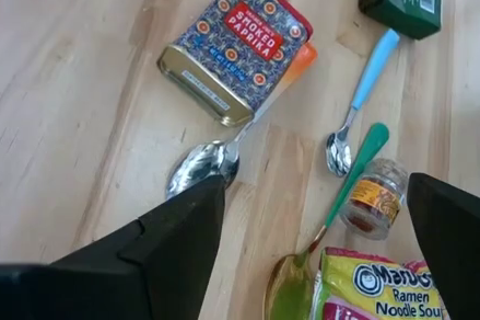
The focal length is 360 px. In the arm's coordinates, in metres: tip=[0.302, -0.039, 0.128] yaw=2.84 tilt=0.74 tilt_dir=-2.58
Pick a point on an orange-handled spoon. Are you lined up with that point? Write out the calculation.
Orange-handled spoon: pixel (201, 167)
Going straight down, the gripper lands at: (192, 191)
Offset right in the image ≈ 0.003 m
Offset up in the image ≈ 0.016 m
Image right, in the arm's axes = (cos(yaw), sin(yaw)) = (cos(2.84), sin(2.84)) = (-0.955, 0.297)
Image up, in the arm's axes = (-sin(yaw), cos(yaw)) = (-0.297, -0.955)
Move = offset right · image right + offset up · image up = 0.003 · (-0.955, 0.297) + 0.016 · (-0.297, -0.955) = (-0.008, -0.014) m
New position = tip + move = (0.302, -0.039) + (-0.008, -0.014) = (0.294, -0.053) m
Length of the move = √((-0.008)² + (-0.014)²) = 0.016 m
Lined up (within 0.02 m)? 0.016 < 0.02, so yes
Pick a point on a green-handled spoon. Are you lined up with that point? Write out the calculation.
Green-handled spoon: pixel (343, 189)
Going straight down, the gripper lands at: (192, 191)
Offset right in the image ≈ 0.123 m
Offset up in the image ≈ 0.003 m
Image right, in the arm's axes = (cos(yaw), sin(yaw)) = (cos(2.84), sin(2.84)) = (-0.955, 0.297)
Image up, in the arm's axes = (-sin(yaw), cos(yaw)) = (-0.297, -0.955)
Move = offset right · image right + offset up · image up = 0.123 · (-0.955, 0.297) + 0.003 · (-0.297, -0.955) = (-0.118, 0.034) m
New position = tip + move = (0.302, -0.039) + (-0.118, 0.034) = (0.184, -0.005) m
Length of the move = √((-0.118)² + 0.034²) = 0.123 m
Lined up (within 0.02 m)? 0.123 ≥ 0.02, so no
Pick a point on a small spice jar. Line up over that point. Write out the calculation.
Small spice jar: pixel (372, 198)
Going straight down, the gripper lands at: (192, 191)
Offset right in the image ≈ 0.123 m
Offset up in the image ≈ -0.006 m
Image right, in the arm's axes = (cos(yaw), sin(yaw)) = (cos(2.84), sin(2.84)) = (-0.955, 0.297)
Image up, in the arm's axes = (-sin(yaw), cos(yaw)) = (-0.297, -0.955)
Move = offset right · image right + offset up · image up = 0.123 · (-0.955, 0.297) + (-0.006) · (-0.297, -0.955) = (-0.116, 0.042) m
New position = tip + move = (0.302, -0.039) + (-0.116, 0.042) = (0.186, 0.003) m
Length of the move = √((-0.116)² + 0.042²) = 0.123 m
Lined up before moving (within 0.02 m)? 0.123 ≥ 0.02, so no
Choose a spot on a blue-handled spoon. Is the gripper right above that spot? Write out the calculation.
Blue-handled spoon: pixel (364, 90)
Going straight down, the gripper lands at: (192, 191)
Offset right in the image ≈ 0.148 m
Offset up in the image ≈ 0.088 m
Image right, in the arm's axes = (cos(yaw), sin(yaw)) = (cos(2.84), sin(2.84)) = (-0.955, 0.297)
Image up, in the arm's axes = (-sin(yaw), cos(yaw)) = (-0.297, -0.955)
Move = offset right · image right + offset up · image up = 0.148 · (-0.955, 0.297) + 0.088 · (-0.297, -0.955) = (-0.167, -0.040) m
New position = tip + move = (0.302, -0.039) + (-0.167, -0.040) = (0.135, -0.079) m
Length of the move = √((-0.167)² + (-0.040)²) = 0.172 m
Lined up (within 0.02 m)? 0.172 ≥ 0.02, so no
